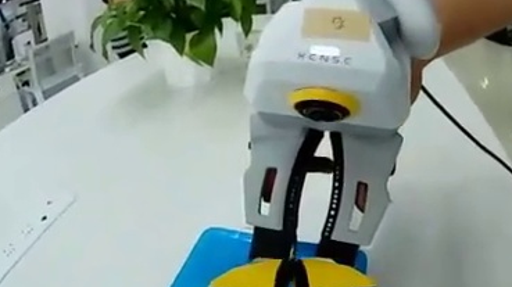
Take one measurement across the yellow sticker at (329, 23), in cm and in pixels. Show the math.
Actual size ≈ 2.5 cm
Edges: (303, 22), (370, 26)
Size in pixels = √((370 - 303)² + (26 - 22)²) = 67 px
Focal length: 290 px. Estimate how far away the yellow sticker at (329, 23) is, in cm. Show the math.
Distance = focal length · actual size / size in pixels = 290 · 2.5 / 67 = 10.8 cm
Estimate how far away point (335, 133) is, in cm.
16.2
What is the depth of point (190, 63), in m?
0.624
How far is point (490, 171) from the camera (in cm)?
30.9
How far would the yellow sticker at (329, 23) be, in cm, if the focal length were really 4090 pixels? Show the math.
Distance = focal length · actual size / size in pixels = 4090 · 2.5 / 67 = 152.6 cm
